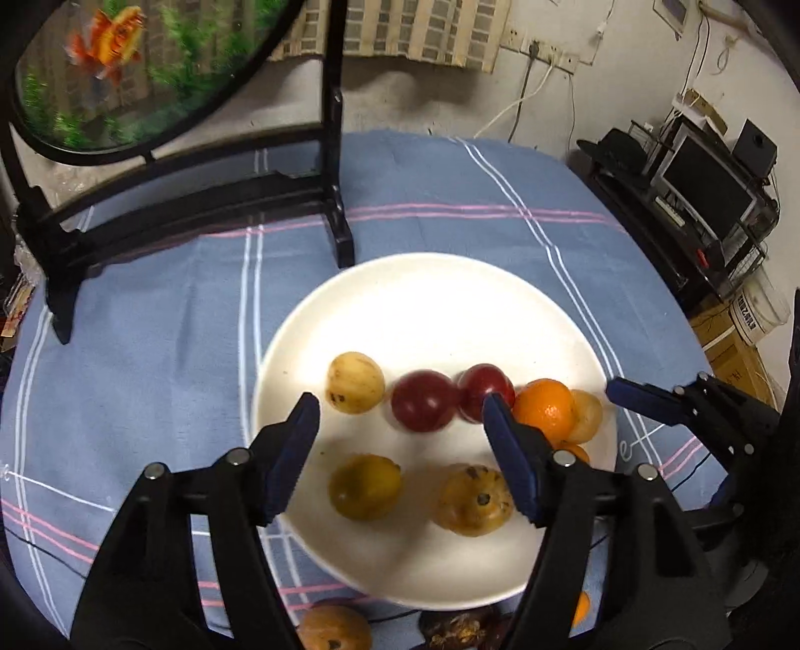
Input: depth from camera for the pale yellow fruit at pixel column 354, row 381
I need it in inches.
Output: 7.1 inches
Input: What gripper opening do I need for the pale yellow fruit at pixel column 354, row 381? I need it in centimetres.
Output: 3.6 centimetres
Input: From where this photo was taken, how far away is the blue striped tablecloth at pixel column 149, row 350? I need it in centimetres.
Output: 19.3 centimetres
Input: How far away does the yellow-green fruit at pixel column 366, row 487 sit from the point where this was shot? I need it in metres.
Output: 0.139 metres
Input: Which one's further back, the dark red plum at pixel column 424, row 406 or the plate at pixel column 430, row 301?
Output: the plate
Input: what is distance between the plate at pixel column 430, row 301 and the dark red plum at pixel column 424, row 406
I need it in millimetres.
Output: 101 millimetres
